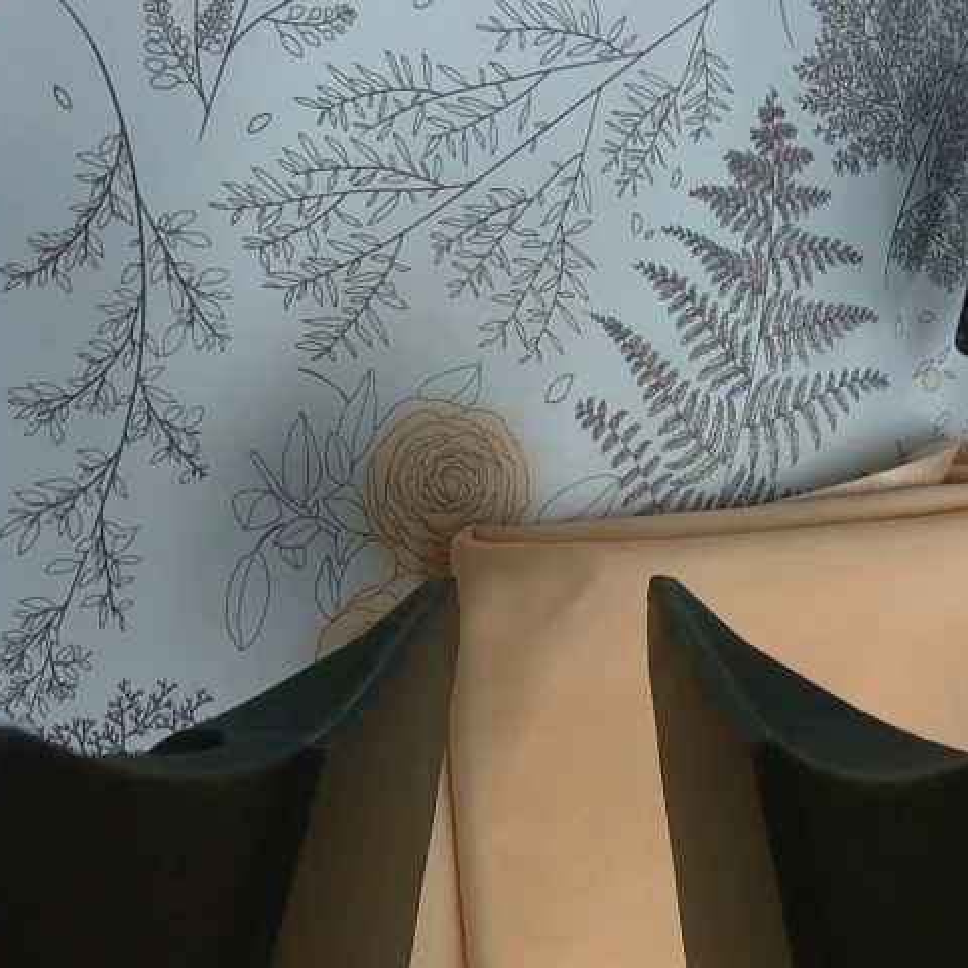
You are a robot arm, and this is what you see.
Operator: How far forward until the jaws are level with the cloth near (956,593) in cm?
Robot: 4.2
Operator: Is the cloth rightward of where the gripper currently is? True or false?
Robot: true
